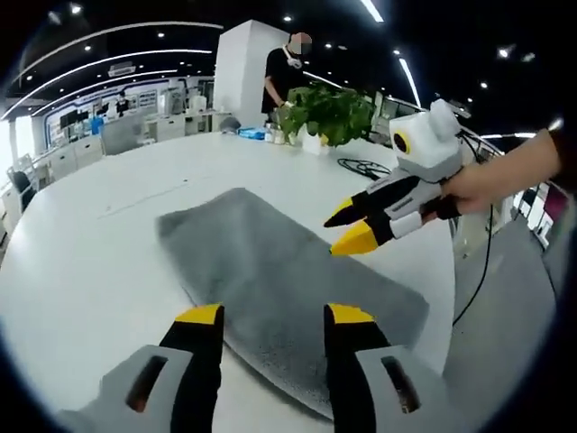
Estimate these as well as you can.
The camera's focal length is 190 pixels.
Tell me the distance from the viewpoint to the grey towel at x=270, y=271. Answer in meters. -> 0.224 meters, roughly.
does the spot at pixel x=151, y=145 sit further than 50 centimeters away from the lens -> yes
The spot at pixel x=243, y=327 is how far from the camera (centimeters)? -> 16.0 centimeters or so.
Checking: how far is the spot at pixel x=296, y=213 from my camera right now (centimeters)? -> 34.4 centimeters or so.
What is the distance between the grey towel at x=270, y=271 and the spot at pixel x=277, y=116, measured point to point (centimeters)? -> roughly 66.7 centimeters
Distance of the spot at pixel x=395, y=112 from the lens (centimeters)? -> It's about 480.2 centimeters away.
